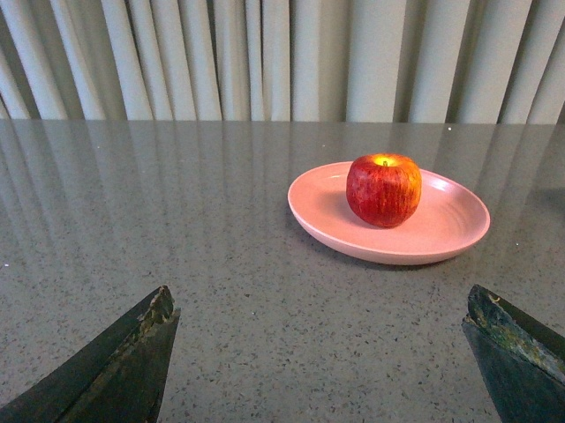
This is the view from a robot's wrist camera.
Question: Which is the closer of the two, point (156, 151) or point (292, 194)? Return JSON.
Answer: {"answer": "point (292, 194)"}

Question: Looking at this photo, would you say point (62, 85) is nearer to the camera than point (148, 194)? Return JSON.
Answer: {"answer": false}

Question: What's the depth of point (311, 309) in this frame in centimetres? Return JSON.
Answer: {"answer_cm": 25.9}

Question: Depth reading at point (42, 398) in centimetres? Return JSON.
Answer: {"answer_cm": 6.1}

